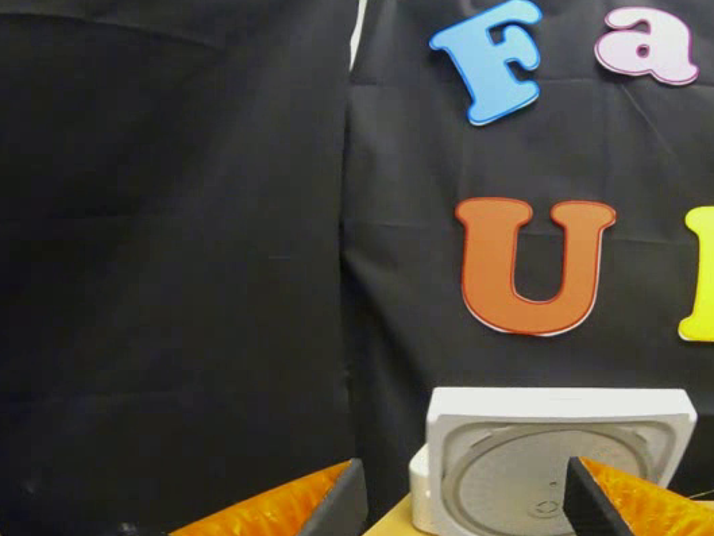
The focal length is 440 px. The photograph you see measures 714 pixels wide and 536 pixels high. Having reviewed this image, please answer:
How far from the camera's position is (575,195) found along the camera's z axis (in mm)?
720

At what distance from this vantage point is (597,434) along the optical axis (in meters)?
0.267

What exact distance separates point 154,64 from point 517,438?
0.773 metres

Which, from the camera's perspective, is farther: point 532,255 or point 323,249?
point 323,249

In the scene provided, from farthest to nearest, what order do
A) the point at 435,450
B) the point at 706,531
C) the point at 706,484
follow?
the point at 706,484, the point at 435,450, the point at 706,531

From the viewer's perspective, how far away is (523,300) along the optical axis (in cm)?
77.1

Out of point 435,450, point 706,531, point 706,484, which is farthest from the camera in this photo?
point 706,484

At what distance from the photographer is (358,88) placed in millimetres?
919

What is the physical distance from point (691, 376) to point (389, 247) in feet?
2.193

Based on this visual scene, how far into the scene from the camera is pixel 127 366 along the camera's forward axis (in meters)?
0.619

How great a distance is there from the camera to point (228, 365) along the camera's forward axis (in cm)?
74.5

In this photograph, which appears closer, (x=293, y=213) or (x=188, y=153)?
(x=188, y=153)

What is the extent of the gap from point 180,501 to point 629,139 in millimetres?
1150

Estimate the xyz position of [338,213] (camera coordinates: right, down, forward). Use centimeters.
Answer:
(-4.3, -12.9, 91.4)

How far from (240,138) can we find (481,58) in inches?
20.70

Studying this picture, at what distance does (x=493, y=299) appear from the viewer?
799mm

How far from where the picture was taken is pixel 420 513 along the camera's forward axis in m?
0.546

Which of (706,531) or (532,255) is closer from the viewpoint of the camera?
(706,531)

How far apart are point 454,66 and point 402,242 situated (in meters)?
0.455

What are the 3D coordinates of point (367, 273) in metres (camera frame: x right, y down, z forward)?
(0.022, 0.013, 0.905)

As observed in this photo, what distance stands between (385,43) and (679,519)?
1.071 m

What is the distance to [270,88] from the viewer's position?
30.18 inches

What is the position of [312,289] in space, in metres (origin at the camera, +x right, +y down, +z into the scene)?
(-0.092, 0.049, 0.871)
